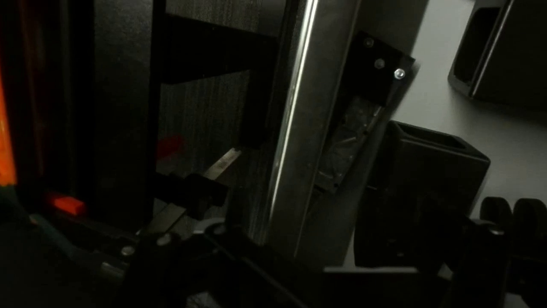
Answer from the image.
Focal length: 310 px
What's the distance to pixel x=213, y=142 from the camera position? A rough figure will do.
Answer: Approx. 113 centimetres.
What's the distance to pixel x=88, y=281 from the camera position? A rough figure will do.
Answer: Approx. 21 centimetres.
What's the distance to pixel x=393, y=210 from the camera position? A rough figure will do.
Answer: Approx. 17 centimetres.
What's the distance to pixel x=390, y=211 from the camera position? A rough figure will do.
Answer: Approx. 17 centimetres.
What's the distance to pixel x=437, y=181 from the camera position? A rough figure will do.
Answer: Approx. 16 centimetres.
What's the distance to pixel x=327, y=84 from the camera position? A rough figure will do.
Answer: Approx. 13 centimetres.
